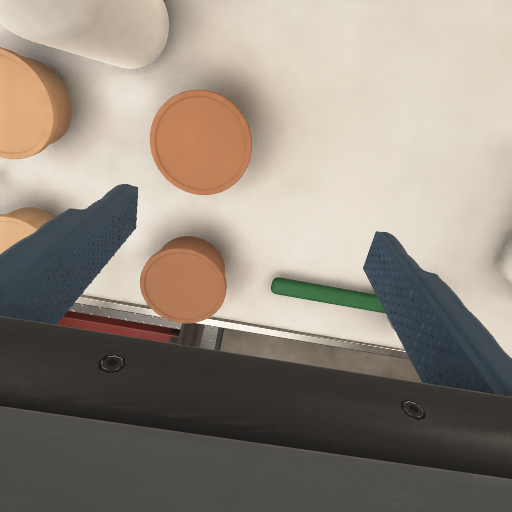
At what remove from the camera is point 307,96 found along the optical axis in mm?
417

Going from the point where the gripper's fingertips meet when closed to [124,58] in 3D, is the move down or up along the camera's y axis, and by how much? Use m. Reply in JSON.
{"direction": "up", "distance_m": 0.162}

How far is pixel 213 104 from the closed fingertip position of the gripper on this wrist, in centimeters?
21.5

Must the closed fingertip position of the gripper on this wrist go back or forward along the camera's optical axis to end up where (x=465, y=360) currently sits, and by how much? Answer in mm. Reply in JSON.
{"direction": "back", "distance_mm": 93}

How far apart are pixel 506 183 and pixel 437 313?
1.344 ft

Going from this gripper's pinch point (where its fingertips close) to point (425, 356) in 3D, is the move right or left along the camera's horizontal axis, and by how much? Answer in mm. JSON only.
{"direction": "right", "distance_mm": 62}

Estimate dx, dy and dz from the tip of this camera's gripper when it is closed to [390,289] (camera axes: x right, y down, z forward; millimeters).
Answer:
(62, 30, -34)

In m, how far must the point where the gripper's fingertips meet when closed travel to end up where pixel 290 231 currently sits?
0.28

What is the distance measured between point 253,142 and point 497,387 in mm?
381

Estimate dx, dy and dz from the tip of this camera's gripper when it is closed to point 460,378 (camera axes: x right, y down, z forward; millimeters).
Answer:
(62, 52, -93)

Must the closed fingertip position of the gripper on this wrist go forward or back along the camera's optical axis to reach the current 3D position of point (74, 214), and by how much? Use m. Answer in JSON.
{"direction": "back", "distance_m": 0.057}

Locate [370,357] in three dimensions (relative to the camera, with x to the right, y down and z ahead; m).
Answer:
(0.456, 0.404, 1.504)

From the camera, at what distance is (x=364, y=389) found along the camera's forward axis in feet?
0.25

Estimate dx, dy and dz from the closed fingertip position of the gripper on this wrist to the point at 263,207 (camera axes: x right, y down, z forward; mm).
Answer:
(10, -46, 263)

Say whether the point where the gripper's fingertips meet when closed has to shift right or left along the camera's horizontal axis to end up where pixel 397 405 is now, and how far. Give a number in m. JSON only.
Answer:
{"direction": "right", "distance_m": 0.028}

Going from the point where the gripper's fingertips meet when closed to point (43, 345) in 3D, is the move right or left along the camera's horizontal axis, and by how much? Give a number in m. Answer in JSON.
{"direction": "left", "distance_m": 0.040}

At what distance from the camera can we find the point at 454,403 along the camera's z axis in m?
0.08

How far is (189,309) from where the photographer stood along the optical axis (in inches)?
18.54

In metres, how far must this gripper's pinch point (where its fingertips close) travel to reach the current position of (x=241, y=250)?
0.29

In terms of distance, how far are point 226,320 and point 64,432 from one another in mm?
492
